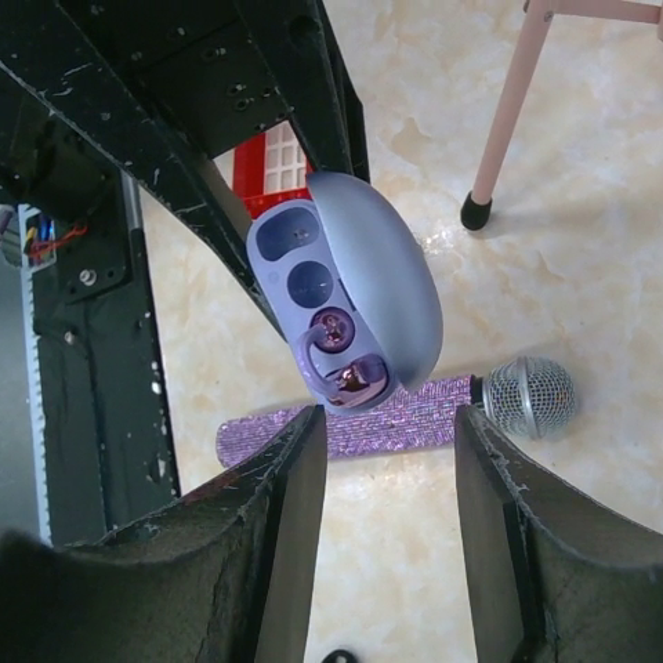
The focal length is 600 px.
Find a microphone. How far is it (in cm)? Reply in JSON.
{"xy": [525, 394], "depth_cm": 33.9}
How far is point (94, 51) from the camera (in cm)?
13.6
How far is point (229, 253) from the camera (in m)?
0.173
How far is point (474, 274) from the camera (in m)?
0.417
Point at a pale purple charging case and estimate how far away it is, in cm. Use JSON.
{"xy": [334, 252], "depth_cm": 14.4}
